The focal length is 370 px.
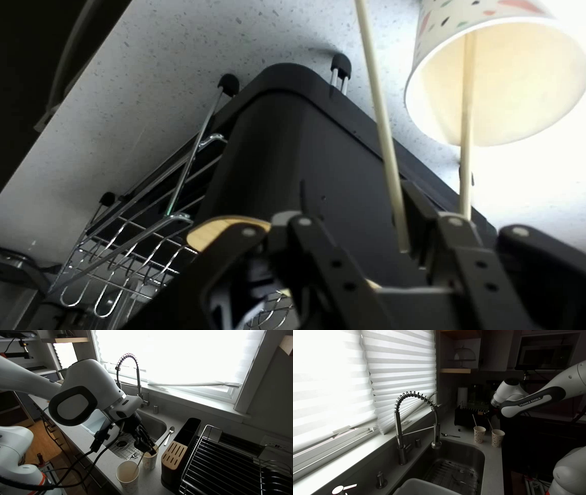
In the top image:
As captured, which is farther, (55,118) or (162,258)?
(162,258)

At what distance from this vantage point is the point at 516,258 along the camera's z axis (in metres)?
0.116

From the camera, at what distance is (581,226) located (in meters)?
0.461

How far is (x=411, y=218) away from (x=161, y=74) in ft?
1.004

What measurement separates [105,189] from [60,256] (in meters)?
0.435

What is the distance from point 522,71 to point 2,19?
1089 millimetres

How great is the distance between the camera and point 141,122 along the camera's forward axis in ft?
1.436

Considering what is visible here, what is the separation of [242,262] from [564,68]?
0.197m

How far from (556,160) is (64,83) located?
0.616m

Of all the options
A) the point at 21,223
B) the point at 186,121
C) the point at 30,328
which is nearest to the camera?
the point at 186,121

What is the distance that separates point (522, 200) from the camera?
44.0 cm

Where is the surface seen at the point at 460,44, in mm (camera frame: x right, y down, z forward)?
(106, -76, 238)

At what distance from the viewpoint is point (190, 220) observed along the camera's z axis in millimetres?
244

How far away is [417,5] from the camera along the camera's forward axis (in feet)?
0.918

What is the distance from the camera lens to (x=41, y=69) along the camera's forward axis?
852 millimetres

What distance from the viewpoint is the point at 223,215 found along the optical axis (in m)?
0.190

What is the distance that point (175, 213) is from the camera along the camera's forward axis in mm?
246

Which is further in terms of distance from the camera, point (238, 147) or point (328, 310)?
point (238, 147)

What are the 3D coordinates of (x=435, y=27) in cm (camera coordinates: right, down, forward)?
(7.6, -7.3, 20.0)

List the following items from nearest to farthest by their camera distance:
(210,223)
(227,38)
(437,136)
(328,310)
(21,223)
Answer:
(328,310)
(210,223)
(437,136)
(227,38)
(21,223)

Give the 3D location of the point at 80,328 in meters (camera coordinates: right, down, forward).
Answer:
(-0.668, 0.511, 1.165)

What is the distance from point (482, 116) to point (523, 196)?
25.8cm

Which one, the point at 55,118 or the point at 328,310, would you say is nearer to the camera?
the point at 328,310
